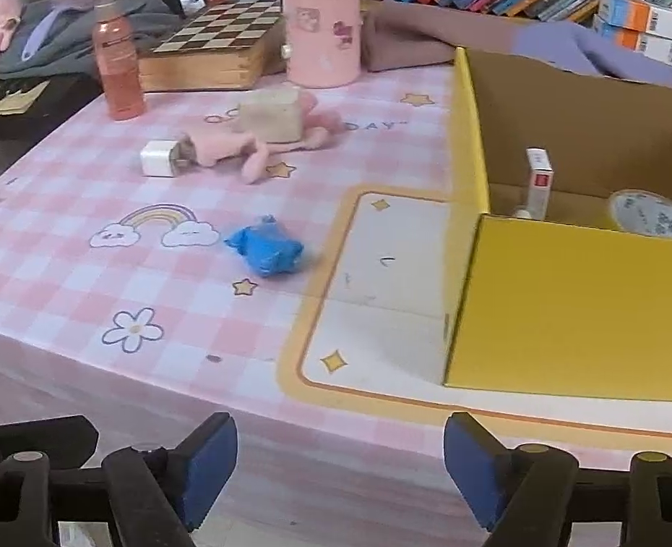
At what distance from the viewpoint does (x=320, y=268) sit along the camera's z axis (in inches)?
14.37

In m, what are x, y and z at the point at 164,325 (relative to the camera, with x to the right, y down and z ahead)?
(-0.108, 0.032, 0.327)

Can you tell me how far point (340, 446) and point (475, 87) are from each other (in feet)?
0.898

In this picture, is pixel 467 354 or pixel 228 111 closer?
pixel 467 354

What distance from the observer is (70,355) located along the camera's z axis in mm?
308

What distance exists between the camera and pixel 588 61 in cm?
59.8

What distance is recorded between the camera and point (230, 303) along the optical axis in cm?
34.0

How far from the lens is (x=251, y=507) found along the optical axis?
14.26 inches

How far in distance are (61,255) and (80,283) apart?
0.042 metres

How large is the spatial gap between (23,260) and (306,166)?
0.819 ft

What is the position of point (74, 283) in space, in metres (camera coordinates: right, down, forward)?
(-0.188, 0.006, 0.357)

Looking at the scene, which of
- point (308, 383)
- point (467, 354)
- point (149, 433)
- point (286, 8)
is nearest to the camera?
point (467, 354)

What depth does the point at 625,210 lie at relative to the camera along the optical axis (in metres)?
0.367

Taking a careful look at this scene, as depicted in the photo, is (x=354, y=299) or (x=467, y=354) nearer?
(x=467, y=354)

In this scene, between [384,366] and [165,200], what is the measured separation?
9.38 inches

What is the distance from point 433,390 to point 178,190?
0.272m

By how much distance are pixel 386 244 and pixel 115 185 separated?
0.248 metres

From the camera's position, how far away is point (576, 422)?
0.270 metres

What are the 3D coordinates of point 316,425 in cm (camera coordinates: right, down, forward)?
(-1.0, 7.9, 27.5)

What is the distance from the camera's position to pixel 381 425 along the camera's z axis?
0.275 m

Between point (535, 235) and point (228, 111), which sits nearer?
point (535, 235)

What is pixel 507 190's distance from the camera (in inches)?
16.81

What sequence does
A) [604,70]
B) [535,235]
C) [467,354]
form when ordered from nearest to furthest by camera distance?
[535,235]
[467,354]
[604,70]
